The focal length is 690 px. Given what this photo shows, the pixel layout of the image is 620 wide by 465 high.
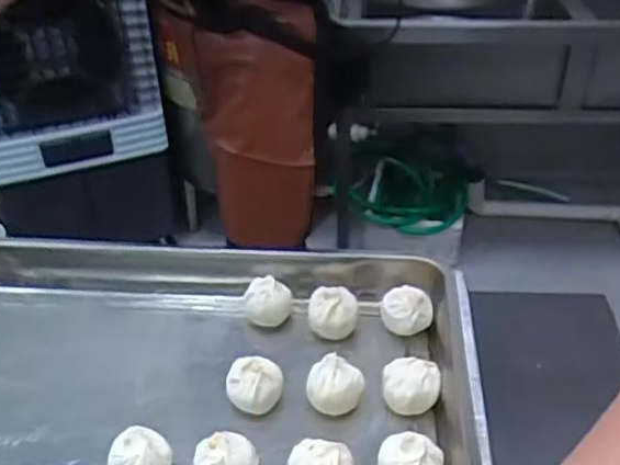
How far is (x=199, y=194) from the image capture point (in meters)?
1.99

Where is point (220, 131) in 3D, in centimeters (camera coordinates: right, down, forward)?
(-14.6, -16.4, 112.4)

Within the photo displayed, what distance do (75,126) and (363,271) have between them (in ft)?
3.85

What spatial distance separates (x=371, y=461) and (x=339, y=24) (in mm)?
899

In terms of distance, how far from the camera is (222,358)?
706 millimetres

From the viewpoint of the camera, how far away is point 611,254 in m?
2.23

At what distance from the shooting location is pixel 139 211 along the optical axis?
1932 millimetres

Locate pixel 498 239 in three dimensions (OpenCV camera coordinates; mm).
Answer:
(632, 24, 2300)

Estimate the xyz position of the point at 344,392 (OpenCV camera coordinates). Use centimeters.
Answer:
(3.1, 14.6, 63.0)

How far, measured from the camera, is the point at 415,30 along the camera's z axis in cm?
152.9

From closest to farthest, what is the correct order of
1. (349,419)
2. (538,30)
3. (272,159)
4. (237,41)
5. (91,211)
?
(349,419) → (237,41) → (272,159) → (538,30) → (91,211)

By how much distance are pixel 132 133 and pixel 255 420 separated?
127.5 centimetres

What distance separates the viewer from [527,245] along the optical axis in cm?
227.8

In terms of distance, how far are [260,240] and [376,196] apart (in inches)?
34.15

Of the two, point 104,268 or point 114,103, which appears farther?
point 114,103

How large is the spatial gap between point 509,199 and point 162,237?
1196mm

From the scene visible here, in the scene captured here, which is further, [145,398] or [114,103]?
[114,103]

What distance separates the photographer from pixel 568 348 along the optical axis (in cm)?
189.9

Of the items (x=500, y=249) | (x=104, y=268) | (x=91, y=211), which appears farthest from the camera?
(x=500, y=249)

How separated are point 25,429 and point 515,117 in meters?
1.53

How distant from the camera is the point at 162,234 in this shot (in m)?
2.04

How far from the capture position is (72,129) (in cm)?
171.3

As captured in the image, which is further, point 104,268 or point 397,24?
point 397,24
